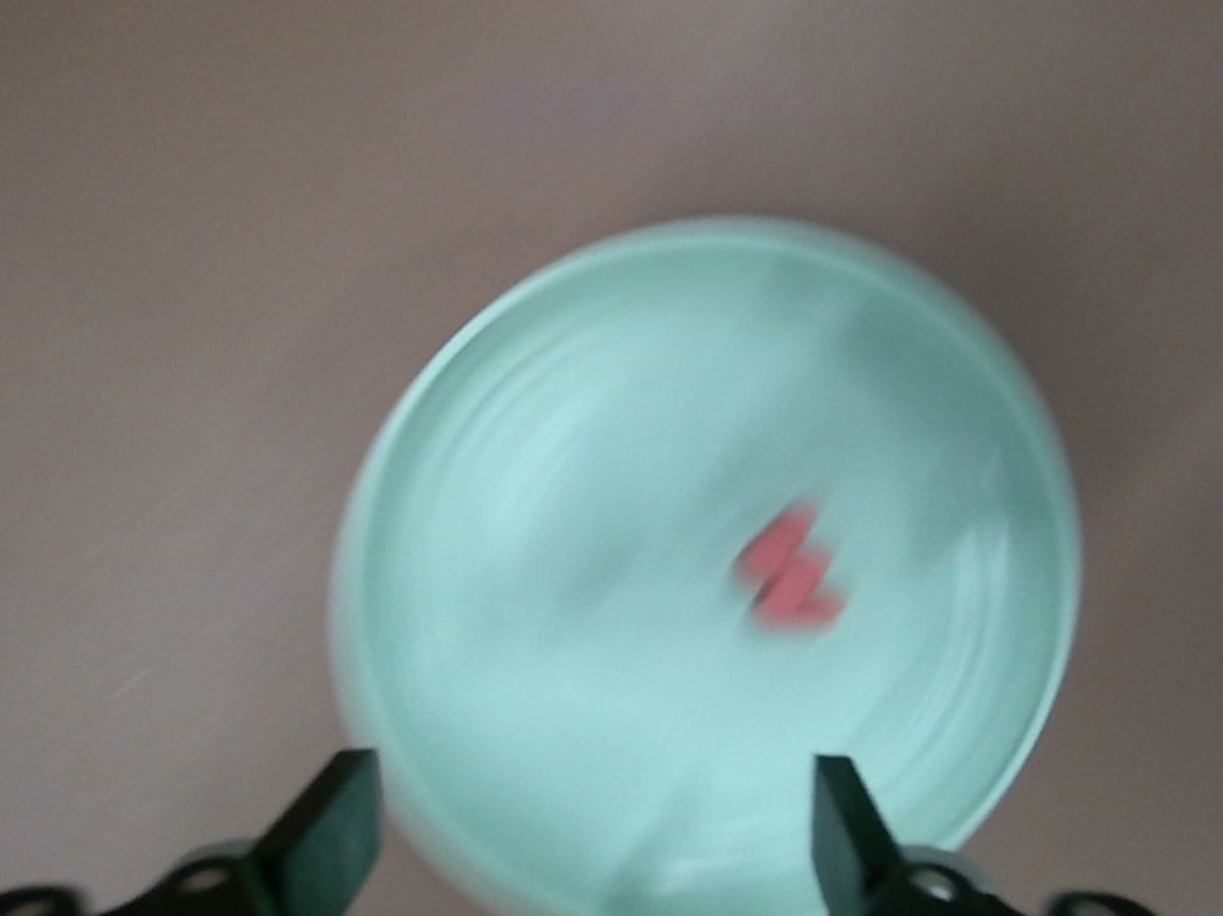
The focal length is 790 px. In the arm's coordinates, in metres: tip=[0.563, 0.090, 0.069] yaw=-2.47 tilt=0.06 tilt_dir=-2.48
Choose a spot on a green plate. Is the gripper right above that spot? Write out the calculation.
Green plate: at (596, 732)
Where the gripper would land: (599, 667)
Offset right in the image: about -0.002 m
Offset up in the image: about -0.020 m
Image right, in the arm's axes = (cos(yaw), sin(yaw)) = (cos(-2.47), sin(-2.47)) = (-0.783, -0.622)
Image up, in the arm's axes = (-sin(yaw), cos(yaw)) = (0.622, -0.783)
Move = offset right * image right + offset up * image up = -0.002 * (-0.783, -0.622) + (-0.020) * (0.622, -0.783) = (-0.011, 0.017) m
New position = tip + move = (0.563, 0.090) + (-0.011, 0.017) = (0.552, 0.107) m
Distance to move = sqrt((-0.011)^2 + 0.017^2) = 0.02025 m
Lined up (within 0.02 m)? 0.02025 >= 0.02, so no
